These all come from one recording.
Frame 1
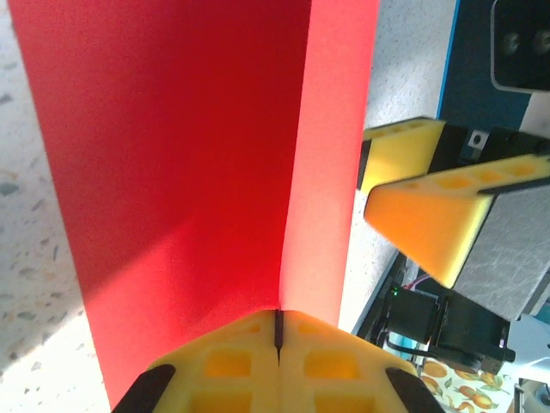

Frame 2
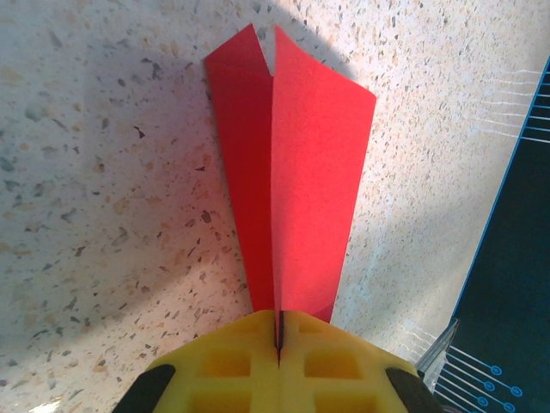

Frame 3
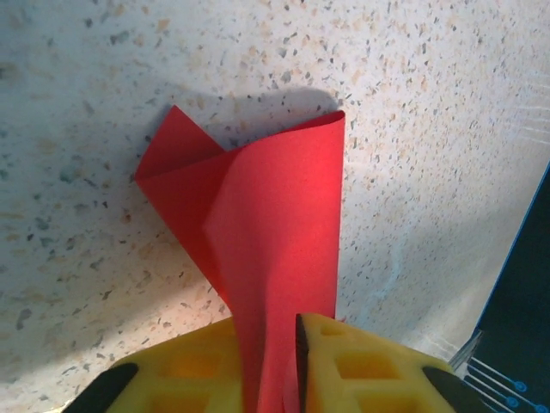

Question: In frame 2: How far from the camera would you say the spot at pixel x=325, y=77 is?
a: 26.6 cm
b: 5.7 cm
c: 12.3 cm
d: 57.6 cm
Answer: c

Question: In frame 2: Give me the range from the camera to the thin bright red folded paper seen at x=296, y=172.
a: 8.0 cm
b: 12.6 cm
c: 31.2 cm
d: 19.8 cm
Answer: b

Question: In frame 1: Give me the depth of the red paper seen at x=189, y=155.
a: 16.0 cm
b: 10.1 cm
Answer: b

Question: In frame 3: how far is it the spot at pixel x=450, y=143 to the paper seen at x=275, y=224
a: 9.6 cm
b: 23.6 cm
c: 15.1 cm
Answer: c

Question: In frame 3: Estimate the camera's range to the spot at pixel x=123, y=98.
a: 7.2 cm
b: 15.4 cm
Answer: a

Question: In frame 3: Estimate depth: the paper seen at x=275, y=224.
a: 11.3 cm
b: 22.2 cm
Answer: a

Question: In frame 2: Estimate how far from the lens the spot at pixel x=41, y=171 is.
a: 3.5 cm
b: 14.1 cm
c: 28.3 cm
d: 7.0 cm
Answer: d

